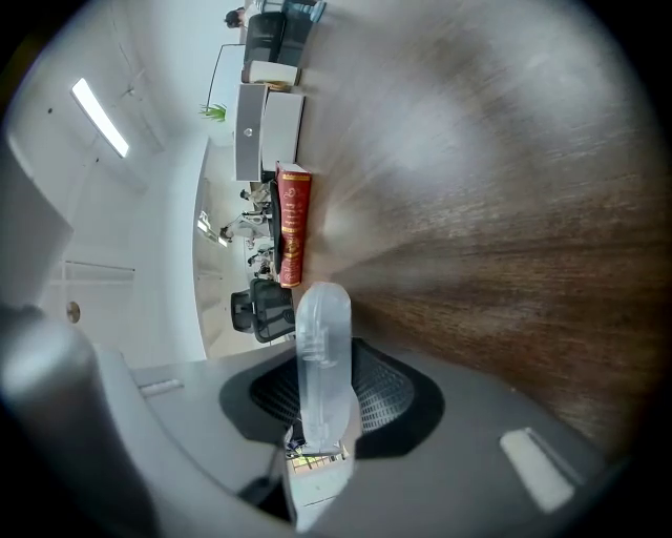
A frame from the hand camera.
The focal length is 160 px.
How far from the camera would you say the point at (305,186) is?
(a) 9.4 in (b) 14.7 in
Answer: a
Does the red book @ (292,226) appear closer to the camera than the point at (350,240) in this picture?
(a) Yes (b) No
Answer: b
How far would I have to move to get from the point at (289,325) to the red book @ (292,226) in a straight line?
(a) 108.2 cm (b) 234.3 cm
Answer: a
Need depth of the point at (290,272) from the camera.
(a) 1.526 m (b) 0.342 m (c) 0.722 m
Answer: b
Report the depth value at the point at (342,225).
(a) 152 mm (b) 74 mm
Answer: a
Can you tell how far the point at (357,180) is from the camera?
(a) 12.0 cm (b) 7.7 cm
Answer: a
